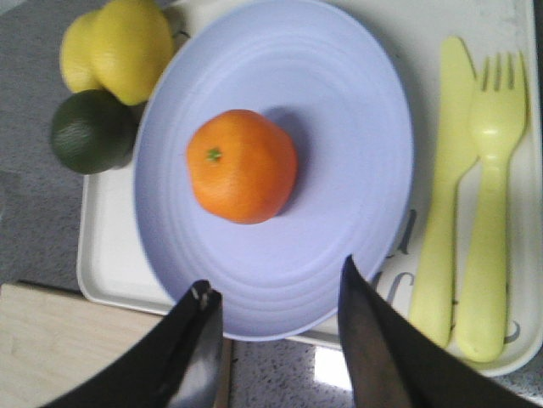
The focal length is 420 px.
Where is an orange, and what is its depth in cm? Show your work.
Pixel: (242, 159)
Opposite edges: (190, 141), (291, 191)
Size in the image = sqrt((291 - 190)^2 + (191 - 141)^2) = 113 px
True size ≈ 6.9 cm
Distance = focal length * true size / size in the image = 420 * 6.9 / 113 = 25.6 cm
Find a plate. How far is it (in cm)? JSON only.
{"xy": [297, 61], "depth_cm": 29.3}
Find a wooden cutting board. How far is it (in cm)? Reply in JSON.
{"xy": [59, 337], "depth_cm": 39.1}
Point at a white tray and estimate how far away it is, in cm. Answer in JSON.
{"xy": [115, 275], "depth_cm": 37.8}
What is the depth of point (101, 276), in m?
0.388
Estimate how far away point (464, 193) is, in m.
0.220
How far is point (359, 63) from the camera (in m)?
0.253
